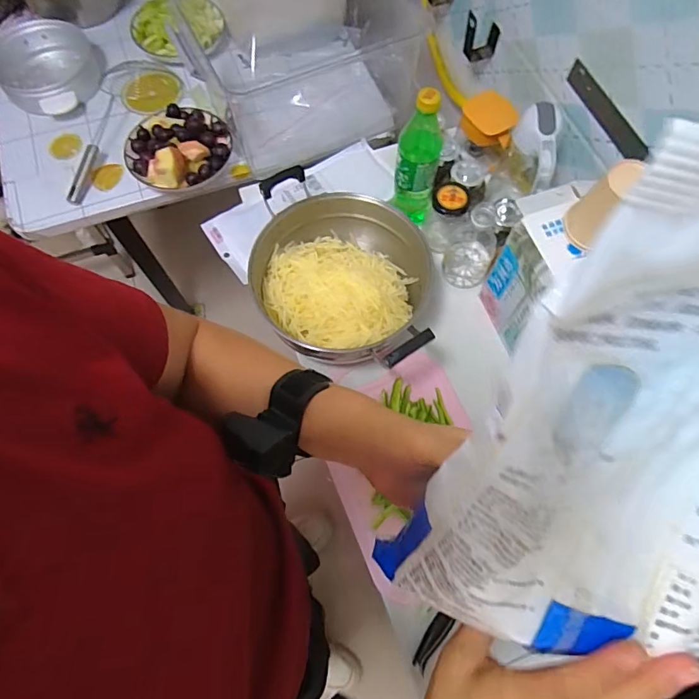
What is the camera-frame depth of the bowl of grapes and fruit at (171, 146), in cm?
81.5
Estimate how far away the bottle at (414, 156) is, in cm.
69.0
